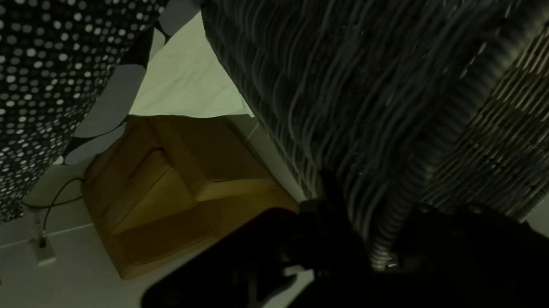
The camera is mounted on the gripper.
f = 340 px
> Measure the tan armchair at pixel <188, 184> to the spot at pixel <69, 217>, straight line. Answer in cm. Roughly is fine.
About 87 centimeters
> I need to know: is the tan armchair at pixel <188, 184> over 90 centimeters from the camera? Yes or no?
Yes
> In this photo, does the spot at pixel <109, 175> lie less than 200 centimeters from the point the shot was taken from? Yes or no?
Yes
